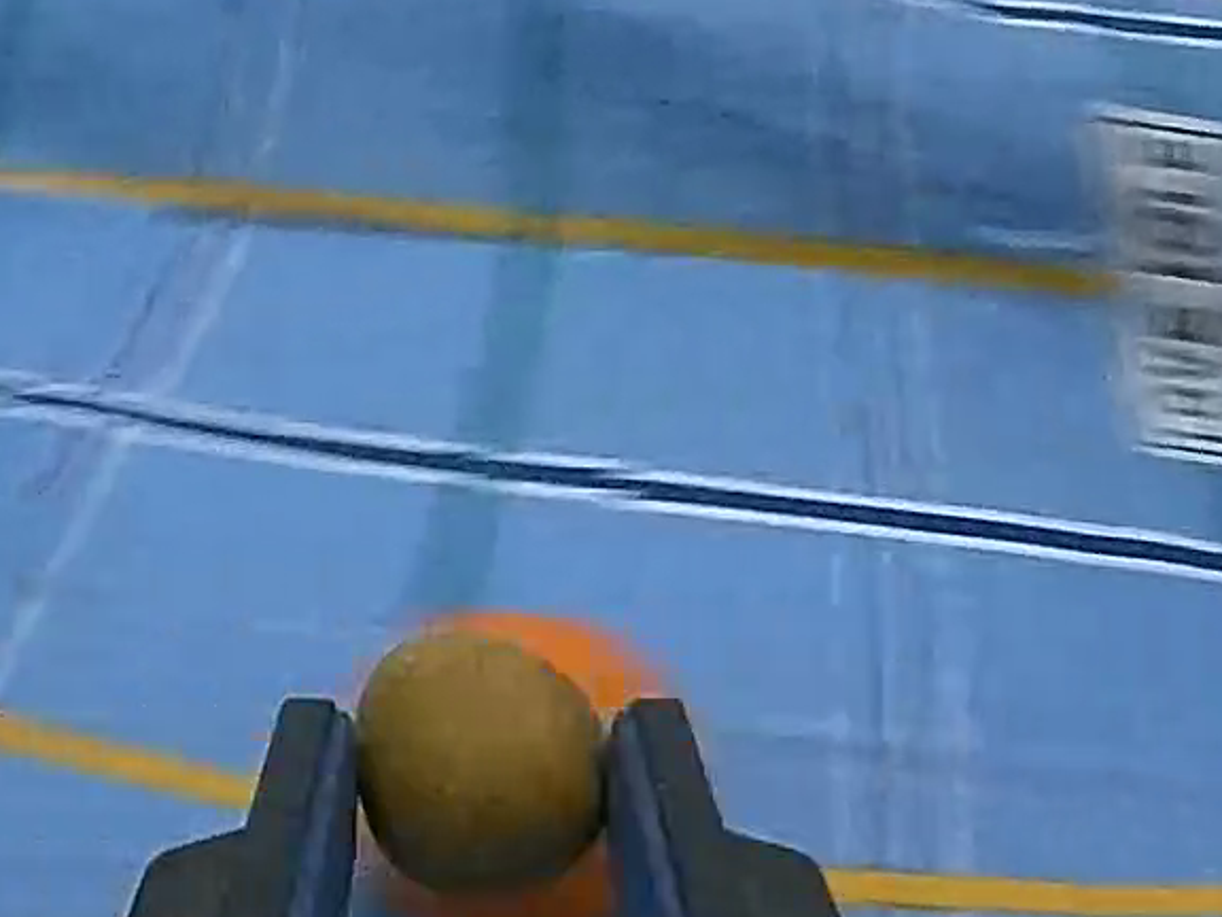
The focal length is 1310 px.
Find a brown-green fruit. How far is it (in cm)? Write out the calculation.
Position in the image: (482, 784)
Edges: (479, 633), (479, 890)
Span in pixels = 890 - 633 = 257 px
True span ≈ 2.6 cm
Distance from the camera = focal length · true span / span in pixels = 1310 · 2.6 / 257 = 13.3 cm
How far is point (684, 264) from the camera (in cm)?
29.3
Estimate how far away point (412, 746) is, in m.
0.125
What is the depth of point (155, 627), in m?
0.215
